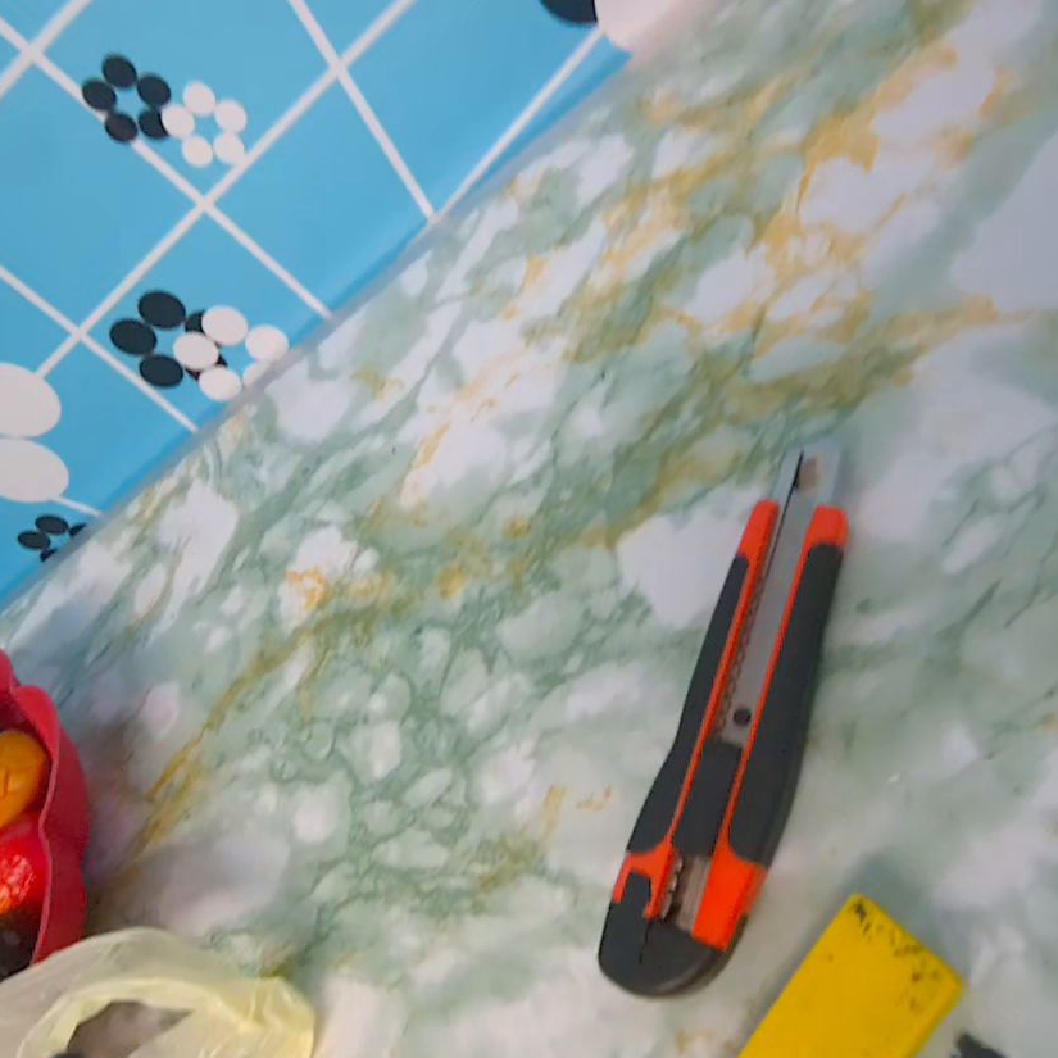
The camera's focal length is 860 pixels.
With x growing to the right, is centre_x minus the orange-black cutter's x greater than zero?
no
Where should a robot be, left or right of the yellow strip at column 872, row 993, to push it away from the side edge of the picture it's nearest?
right
